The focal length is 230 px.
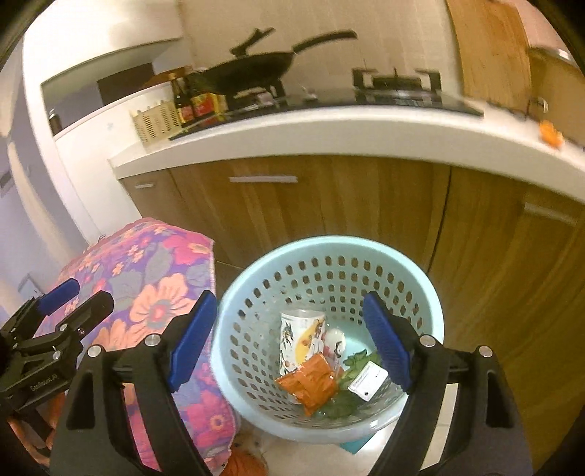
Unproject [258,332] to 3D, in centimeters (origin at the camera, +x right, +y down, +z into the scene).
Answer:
(-5.3, 14.8, 33.3)

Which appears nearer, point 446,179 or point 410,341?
point 410,341

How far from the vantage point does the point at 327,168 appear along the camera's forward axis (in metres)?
0.323

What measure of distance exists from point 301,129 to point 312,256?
18.7 centimetres

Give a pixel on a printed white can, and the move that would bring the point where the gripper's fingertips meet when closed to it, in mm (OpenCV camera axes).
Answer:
[301,338], offset (13, 112, 183)

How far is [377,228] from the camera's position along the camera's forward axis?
355mm

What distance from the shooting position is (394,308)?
11.98 inches

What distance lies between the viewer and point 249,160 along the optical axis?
37.4 centimetres

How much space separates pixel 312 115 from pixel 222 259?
51.8 centimetres

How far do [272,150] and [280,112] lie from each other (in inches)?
3.63

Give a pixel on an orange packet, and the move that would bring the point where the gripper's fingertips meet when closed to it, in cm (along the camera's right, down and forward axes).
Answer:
(310, 382), offset (2.7, 18.1, 16.1)

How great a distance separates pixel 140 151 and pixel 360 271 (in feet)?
2.872

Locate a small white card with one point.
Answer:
(367, 380)

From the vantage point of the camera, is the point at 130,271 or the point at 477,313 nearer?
the point at 130,271

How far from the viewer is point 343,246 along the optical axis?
324mm

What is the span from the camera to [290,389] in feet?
0.936

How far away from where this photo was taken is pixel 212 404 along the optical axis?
167mm

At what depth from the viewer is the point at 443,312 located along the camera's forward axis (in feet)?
1.320

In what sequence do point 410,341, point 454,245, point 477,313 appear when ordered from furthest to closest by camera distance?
point 477,313
point 454,245
point 410,341

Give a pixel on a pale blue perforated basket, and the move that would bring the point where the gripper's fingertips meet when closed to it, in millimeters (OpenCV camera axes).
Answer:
(329, 329), offset (64, 125, 244)

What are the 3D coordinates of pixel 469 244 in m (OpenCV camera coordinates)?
(0.287, 0.010, 0.283)
